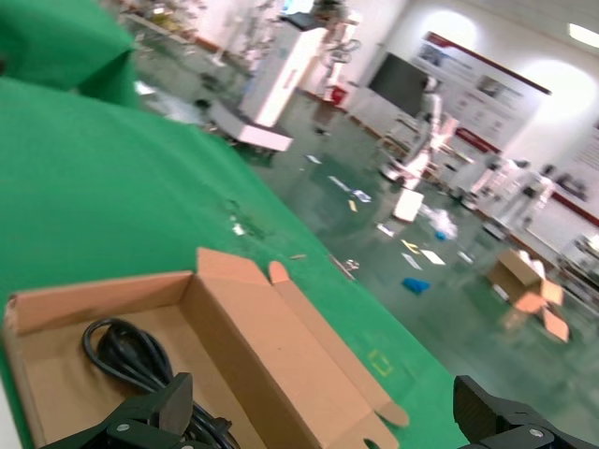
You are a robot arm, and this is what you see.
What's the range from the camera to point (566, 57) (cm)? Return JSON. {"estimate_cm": 539.1}
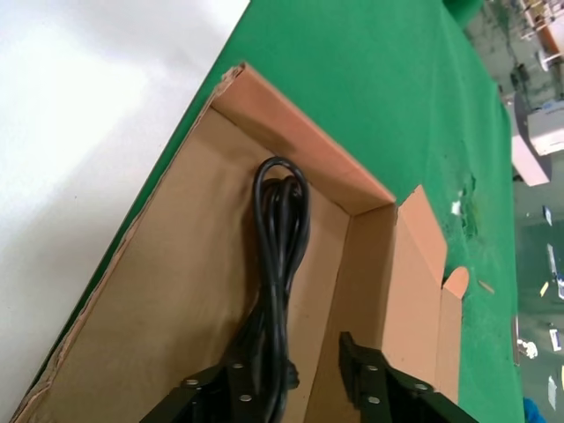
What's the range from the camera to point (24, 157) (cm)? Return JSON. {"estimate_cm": 17.7}
